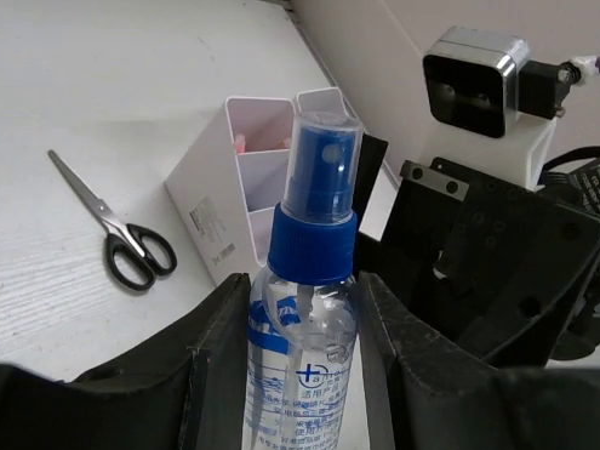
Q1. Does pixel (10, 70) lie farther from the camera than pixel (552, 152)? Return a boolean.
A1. False

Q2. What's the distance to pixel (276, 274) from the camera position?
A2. Close to 13.5 centimeters.

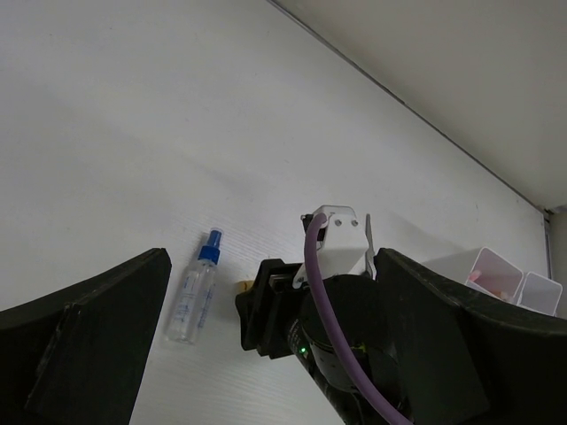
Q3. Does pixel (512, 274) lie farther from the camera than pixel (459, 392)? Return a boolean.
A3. True

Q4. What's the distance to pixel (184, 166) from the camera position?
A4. Close to 42.9 centimeters.

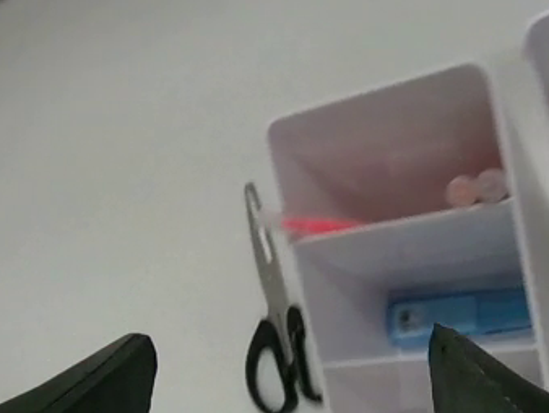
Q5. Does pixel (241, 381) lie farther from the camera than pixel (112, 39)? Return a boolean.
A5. False

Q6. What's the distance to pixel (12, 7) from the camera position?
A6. Close to 68.3 centimeters.

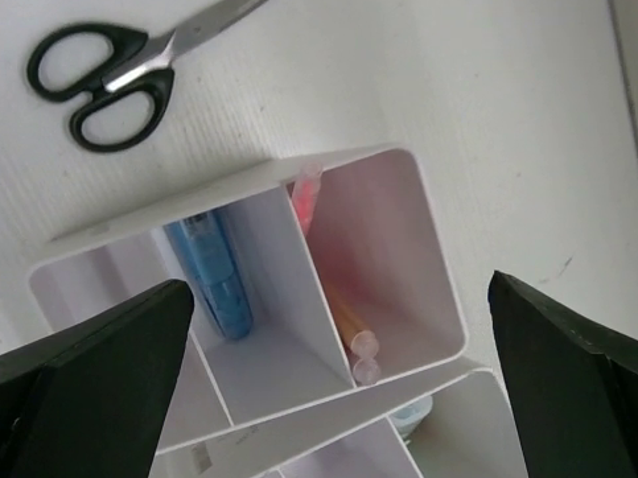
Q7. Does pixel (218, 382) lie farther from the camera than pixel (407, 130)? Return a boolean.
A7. False

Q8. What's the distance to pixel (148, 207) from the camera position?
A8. Close to 28.1 centimeters.

